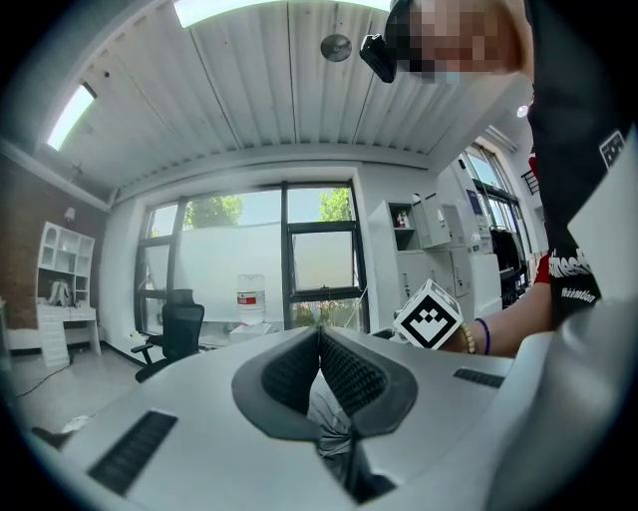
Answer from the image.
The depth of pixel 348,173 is 2010 millimeters.
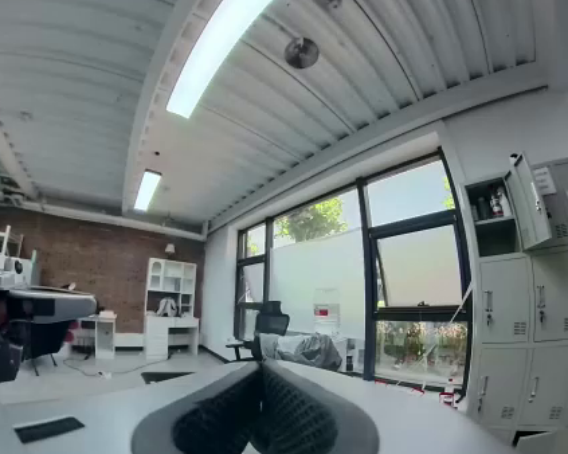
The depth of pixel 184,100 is 1364 millimeters.
